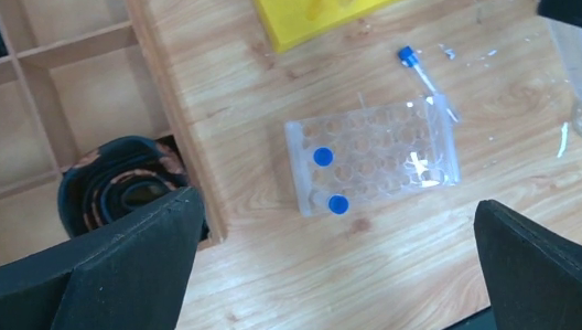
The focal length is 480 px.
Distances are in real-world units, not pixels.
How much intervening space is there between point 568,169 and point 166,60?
0.37 m

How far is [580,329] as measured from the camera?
0.08 metres

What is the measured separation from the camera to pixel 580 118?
423 millimetres

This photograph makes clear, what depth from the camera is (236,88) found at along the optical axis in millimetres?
402

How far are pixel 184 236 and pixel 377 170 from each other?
27.1cm

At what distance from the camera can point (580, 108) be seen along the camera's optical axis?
422 millimetres

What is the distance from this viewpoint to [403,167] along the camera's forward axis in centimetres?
39.3

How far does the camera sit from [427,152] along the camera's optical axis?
0.39m

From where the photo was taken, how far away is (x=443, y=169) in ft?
1.29

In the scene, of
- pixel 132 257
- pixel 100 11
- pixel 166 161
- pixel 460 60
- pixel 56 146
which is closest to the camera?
pixel 132 257

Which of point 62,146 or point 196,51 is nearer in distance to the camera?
point 62,146

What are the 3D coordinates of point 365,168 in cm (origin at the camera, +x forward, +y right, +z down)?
(39.2, 6.2, 0.3)

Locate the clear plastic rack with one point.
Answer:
(380, 155)

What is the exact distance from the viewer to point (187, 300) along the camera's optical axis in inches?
15.84

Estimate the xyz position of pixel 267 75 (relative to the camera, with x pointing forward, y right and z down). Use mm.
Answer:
(404, -19, -76)

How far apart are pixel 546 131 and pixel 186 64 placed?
0.33 metres

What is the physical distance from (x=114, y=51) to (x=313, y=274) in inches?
9.62

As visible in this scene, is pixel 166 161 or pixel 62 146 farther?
pixel 62 146
